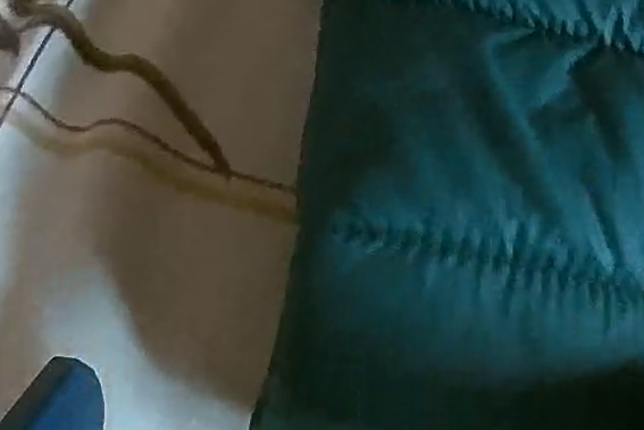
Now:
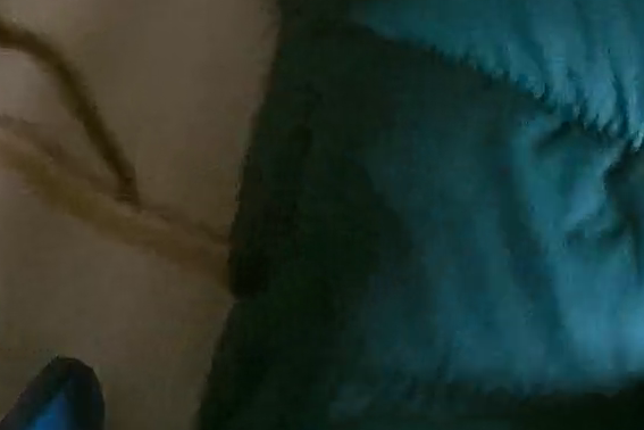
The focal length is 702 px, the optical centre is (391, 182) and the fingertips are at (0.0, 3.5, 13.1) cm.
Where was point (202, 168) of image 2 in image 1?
[277, 141]
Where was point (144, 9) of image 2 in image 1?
[219, 27]
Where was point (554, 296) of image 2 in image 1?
[526, 158]
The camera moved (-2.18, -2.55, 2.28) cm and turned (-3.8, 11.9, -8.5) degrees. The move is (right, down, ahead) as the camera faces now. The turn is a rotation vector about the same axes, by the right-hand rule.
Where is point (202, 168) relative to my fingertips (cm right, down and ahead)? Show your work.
In image 1: (277, 141)
Lens distortion: small
With the camera's turn undone = (277, 141) rotated by (3.8, -11.9, 8.5) degrees = (130, 62)
Disparity in y = 62 - 168 = -106 px
Pixels from centre = 62 - 182 = -120 px
Depth = (focal length × move down - pixels from centre × move ahead) / disparity = (702 × (-2.55) - (-120) × 2.28) / (-106) = (-1790.1 - (-273.6)) / (-106) = -1516.5 / (-106) = 14.3 cm
Right of the camera = (x - centre x) × depth / focal length = (202 - 391) × 14.3 / 702 = -3.9 cm
Down from the camera = (y - centre y) × depth / focal length = (168 - 182) × 14.3 / 702 = -0.3 cm
Offset = (right, down, depth) - fingertips = (-3.9, -0.3, 14.3) - (0.0, 3.5, 13.1) = (-3.9, -3.8, 1.2) cm
Between the fingers? no
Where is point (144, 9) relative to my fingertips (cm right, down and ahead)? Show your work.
In image 1: (219, 27)
Lens distortion: significant, but it mostly cancels in the depth
With the camera's turn undone = (219, 27) rotated by (3.8, -11.9, 8.5) degrees = (81, -74)
Disparity in y = -74 - 9 = -83 px
Pixels from centre = -74 - 182 = -256 px
Depth = (focal length × move down - pixels from centre × move ahead) / disparity = (702 × (-2.55) - (-256) × 2.28) / (-83) = (-1790.1 - (-583.68)) / (-83) = -1206.42 / (-83) = 14.5 cm
Right of the camera ≈ -5.5 cm
Down from the camera ≈ -3.8 cm
Offset = (right, down, depth) - fingertips = (-5.5, -3.8, 14.5) - (0.0, 3.5, 13.1) = (-5.5, -7.3, 1.4) cm
Between the fingers? no
